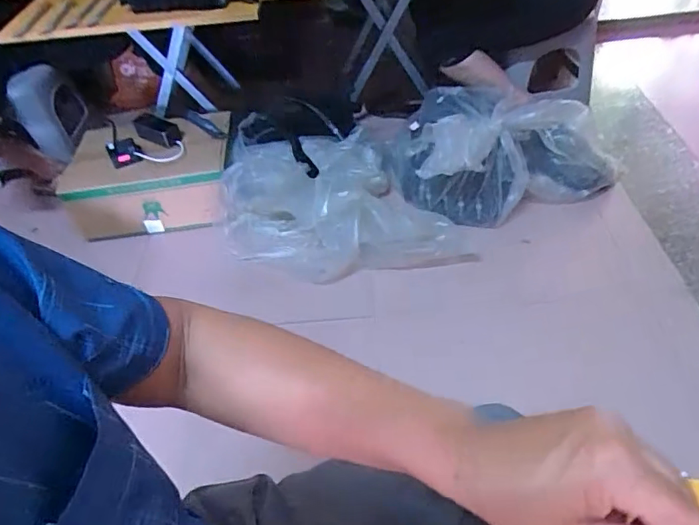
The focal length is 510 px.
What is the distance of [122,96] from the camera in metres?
1.82

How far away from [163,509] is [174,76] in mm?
1340

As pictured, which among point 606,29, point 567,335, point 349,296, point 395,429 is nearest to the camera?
point 395,429

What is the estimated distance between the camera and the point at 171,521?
32.5cm

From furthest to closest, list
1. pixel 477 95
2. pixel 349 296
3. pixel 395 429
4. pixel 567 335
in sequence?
pixel 477 95, pixel 349 296, pixel 567 335, pixel 395 429

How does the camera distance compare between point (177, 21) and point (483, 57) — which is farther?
point (483, 57)

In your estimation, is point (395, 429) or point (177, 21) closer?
point (395, 429)

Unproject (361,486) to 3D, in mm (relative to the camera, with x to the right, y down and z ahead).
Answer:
(12, 238, 544)

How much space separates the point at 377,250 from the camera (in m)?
1.21

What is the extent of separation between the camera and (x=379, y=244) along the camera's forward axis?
1210 mm

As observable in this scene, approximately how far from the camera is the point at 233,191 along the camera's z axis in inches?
52.84

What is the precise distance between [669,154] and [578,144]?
1.332ft

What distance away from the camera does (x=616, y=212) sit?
1.21m

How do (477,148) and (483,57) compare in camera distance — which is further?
(483,57)

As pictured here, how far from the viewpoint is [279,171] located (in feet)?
4.22

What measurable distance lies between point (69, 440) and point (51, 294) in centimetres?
7.9

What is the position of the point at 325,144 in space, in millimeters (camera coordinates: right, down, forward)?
(-58, -287, 1249)

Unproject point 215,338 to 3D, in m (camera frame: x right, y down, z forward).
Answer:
(-0.095, 0.054, 0.362)

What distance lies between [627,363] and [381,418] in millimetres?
915

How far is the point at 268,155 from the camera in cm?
127.5

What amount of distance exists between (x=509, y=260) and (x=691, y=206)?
507 mm

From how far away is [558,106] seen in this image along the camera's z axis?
1219mm

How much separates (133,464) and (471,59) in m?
1.38
